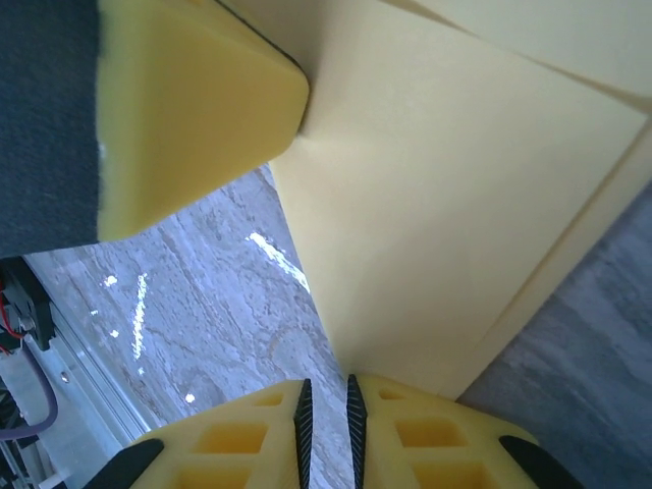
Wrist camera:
What's the camera's distance to pixel (505, 413)?
2.8 in
What's the camera's distance to pixel (277, 128)?
2.8 in
What's the camera's distance to pixel (568, 414)?
2.5 in
What's the camera's distance to pixel (402, 404)?
2.9 in
What's the camera's distance to pixel (334, 440)?
4.3 in
What's the camera's distance to pixel (438, 210)?
2.6 in
What's the depth to pixel (212, 390)?
5.9 in
